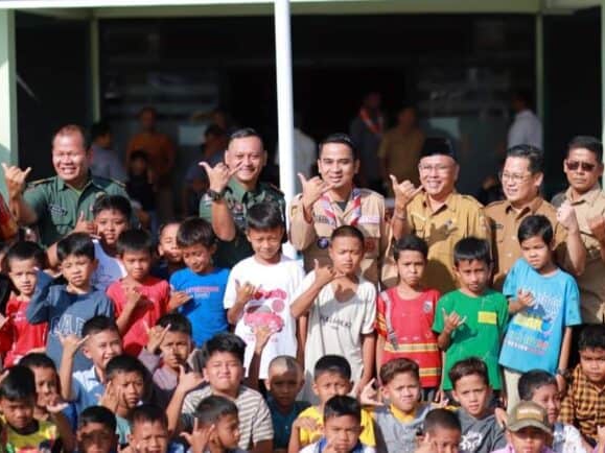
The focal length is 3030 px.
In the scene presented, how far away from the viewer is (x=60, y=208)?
16311mm

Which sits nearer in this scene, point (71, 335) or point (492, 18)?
point (71, 335)

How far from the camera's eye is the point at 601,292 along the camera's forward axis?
15.5 meters

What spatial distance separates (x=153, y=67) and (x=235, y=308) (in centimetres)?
1181

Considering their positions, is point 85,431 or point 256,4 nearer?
point 85,431

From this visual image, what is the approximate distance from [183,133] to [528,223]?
1242 cm

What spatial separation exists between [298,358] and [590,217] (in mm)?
1642

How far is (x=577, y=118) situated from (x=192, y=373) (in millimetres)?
11023

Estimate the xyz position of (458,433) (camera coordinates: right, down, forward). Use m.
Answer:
(0.71, 0.94, 13.77)

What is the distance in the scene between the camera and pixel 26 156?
21.0 metres

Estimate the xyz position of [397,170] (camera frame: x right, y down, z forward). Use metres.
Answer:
(0.81, -0.48, 25.82)

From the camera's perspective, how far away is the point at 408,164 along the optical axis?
84.5 ft

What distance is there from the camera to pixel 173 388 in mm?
14546

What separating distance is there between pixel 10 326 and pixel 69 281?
0.36 metres

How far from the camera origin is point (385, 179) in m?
26.0

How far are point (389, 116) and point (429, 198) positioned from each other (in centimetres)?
1221

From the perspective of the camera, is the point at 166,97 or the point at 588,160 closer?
the point at 588,160

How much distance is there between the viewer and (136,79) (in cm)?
2666

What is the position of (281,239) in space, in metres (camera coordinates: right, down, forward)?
(-0.11, 0.07, 15.41)

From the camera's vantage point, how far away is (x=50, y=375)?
1406 centimetres

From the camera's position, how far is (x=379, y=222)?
1572 centimetres
